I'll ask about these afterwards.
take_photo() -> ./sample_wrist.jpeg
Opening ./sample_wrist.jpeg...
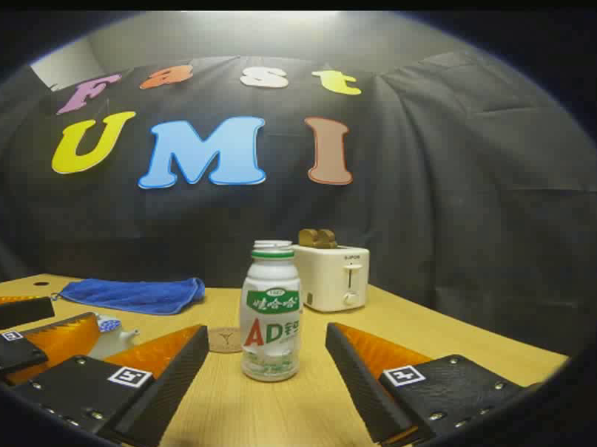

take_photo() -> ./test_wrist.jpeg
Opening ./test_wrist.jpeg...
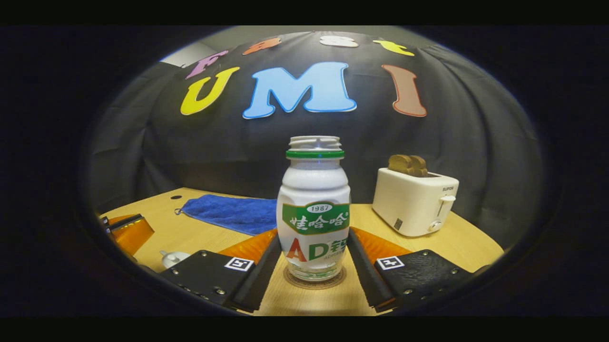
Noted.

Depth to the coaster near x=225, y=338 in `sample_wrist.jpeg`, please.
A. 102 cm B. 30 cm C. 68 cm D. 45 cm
B
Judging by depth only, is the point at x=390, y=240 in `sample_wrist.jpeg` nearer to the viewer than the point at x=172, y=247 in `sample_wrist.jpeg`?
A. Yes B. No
B
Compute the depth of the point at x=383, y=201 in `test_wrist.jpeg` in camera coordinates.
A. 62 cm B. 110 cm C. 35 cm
C
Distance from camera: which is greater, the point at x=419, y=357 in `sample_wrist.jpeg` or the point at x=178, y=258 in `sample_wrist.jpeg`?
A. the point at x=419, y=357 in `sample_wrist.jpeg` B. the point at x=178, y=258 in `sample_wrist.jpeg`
B
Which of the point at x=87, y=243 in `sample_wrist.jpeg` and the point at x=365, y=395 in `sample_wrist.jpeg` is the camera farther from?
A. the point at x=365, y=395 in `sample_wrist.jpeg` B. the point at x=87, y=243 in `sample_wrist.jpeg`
B
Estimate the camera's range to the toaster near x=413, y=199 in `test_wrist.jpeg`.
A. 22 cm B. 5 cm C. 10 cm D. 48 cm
A
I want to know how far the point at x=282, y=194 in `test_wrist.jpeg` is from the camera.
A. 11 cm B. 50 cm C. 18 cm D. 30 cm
A
